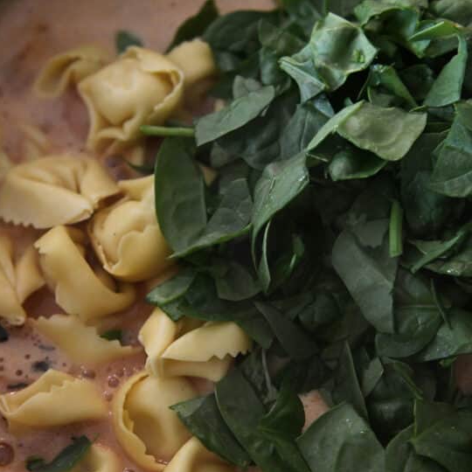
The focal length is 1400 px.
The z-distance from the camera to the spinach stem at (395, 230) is 0.352 m.
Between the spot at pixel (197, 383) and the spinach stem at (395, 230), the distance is 0.068 m.
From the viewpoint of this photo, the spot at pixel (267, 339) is 0.361 m away.
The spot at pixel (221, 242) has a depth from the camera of 0.363 m.
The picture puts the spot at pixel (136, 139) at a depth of 0.400 m.
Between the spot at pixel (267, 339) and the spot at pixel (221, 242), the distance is 0.028 m.
